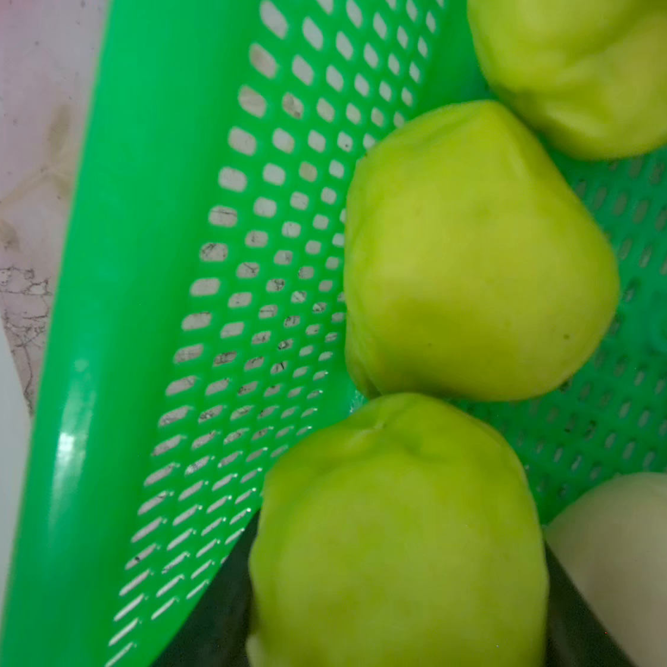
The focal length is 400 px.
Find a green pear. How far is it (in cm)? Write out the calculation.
Pixel: (397, 496)
Edges: (258, 530), (541, 530)
Span in pixels = 541 - 258 = 283 px
True span ~ 4.8 cm
Distance = focal length * true span / span in pixels = 400 * 4.8 / 283 = 6.8 cm
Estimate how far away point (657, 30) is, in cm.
7.6
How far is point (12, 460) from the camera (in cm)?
21.8
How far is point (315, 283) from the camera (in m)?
0.119
